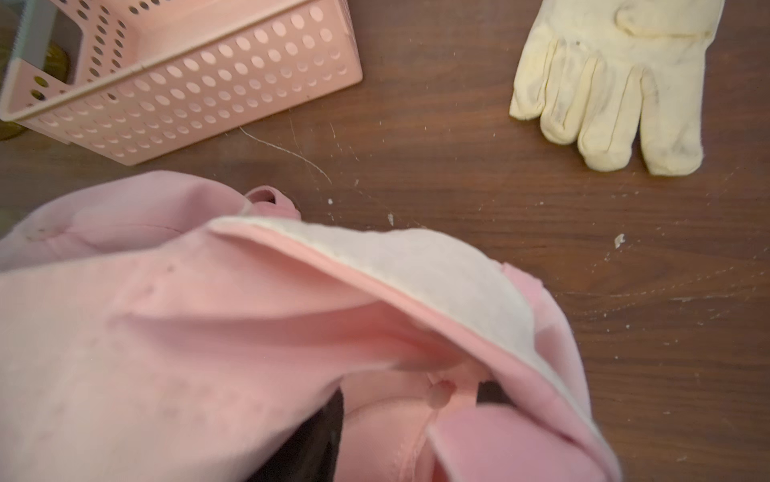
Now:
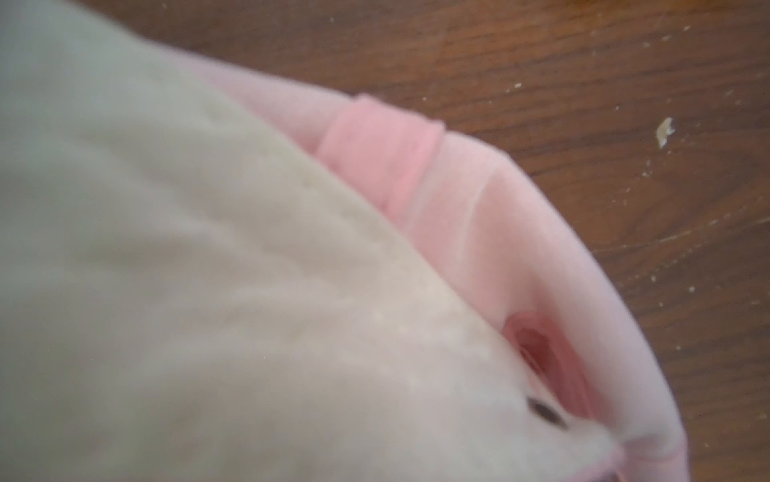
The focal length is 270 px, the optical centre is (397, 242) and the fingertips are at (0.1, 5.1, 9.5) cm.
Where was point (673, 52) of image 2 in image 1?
[628, 203]
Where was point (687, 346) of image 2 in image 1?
[622, 358]
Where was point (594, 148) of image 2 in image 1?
[578, 241]
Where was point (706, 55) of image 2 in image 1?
[647, 207]
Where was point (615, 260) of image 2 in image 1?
[583, 300]
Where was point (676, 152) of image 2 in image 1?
[625, 252]
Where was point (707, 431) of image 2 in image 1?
[630, 412]
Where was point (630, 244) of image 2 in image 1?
[593, 293]
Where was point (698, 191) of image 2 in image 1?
[636, 274]
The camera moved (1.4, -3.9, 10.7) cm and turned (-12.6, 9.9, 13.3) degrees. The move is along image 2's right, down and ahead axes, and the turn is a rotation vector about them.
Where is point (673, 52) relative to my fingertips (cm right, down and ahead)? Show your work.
Same point in image 1: (628, 203)
Lens distortion: small
Corrected for the turn = (628, 203) rotated by (12.6, -9.9, -13.3) degrees = (550, 102)
Shift in x = 550 - 673 = -123 px
Pixels from centre = 550 - 397 = 153 px
Depth = (focal length * move right - pixels from centre * move ahead) / shift = (270 * 1.4 - 153 * 10.7) / (-123) = (378 - 1637.1) / (-123) = -1259.1 / (-123) = 10.2 cm
Right of the camera: about 10.5 cm
Down from the camera: about -6.7 cm
From the fingertips = (right, down, depth) - fingertips = (10.5, -6.7, 10.2) - (0.1, 5.1, 9.5) = (10.4, -11.8, 0.7) cm
Between the fingers? no
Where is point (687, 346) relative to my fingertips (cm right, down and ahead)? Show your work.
Same point in image 1: (622, 358)
Lens distortion: small
Corrected for the turn = (622, 358) rotated by (12.6, -9.9, -13.3) degrees = (556, 244)
Shift in x = 556 - 687 = -131 px
Pixels from centre = 556 - 397 = 159 px
Depth = (focal length * move right - pixels from centre * move ahead) / shift = (270 * 1.4 - 159 * 10.7) / (-131) = (378 - 1701.3) / (-131) = -1323.3 / (-131) = 10.1 cm
Right of the camera: about 10.9 cm
Down from the camera: about 3.6 cm
From the fingertips = (right, down, depth) - fingertips = (10.9, 3.6, 10.1) - (0.1, 5.1, 9.5) = (10.8, -1.5, 0.6) cm
Between the fingers? no
